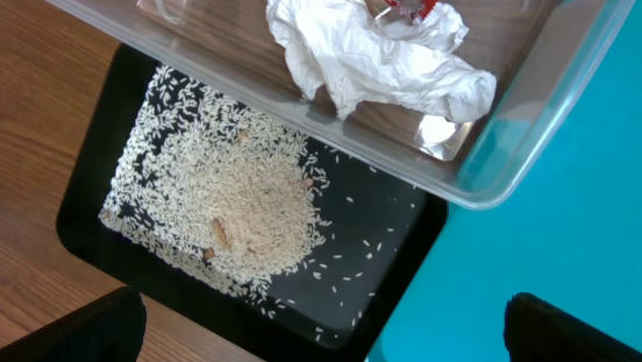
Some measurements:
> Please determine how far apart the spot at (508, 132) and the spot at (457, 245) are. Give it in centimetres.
I get 10.7 cm.
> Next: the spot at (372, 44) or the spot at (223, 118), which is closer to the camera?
It's the spot at (372, 44).
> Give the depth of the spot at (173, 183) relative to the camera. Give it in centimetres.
Around 32.9 cm.
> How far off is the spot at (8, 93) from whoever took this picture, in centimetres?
34.3 cm or so.
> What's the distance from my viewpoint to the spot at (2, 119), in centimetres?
Estimated at 34.8 cm.
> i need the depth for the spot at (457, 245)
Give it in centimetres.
30.0 cm or so.
